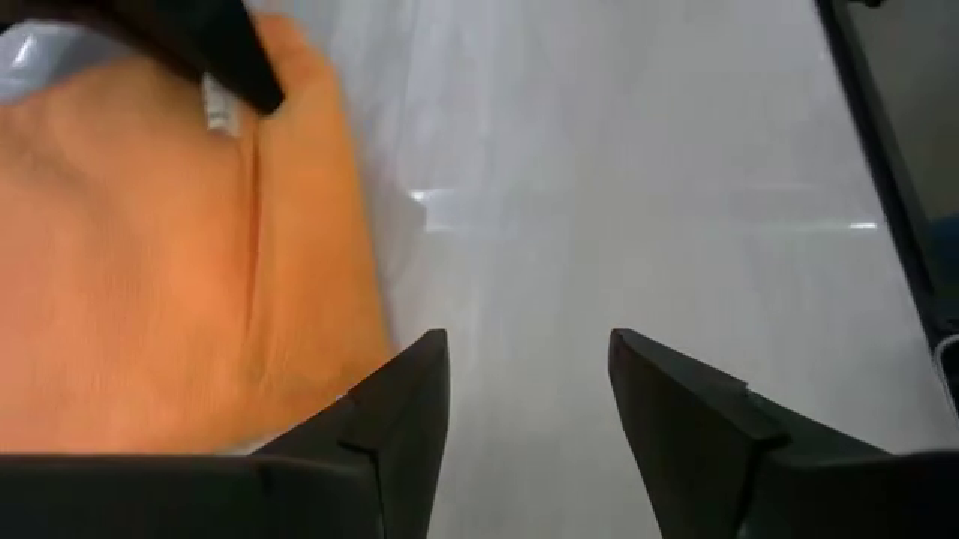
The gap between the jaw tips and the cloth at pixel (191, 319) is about 120 mm.
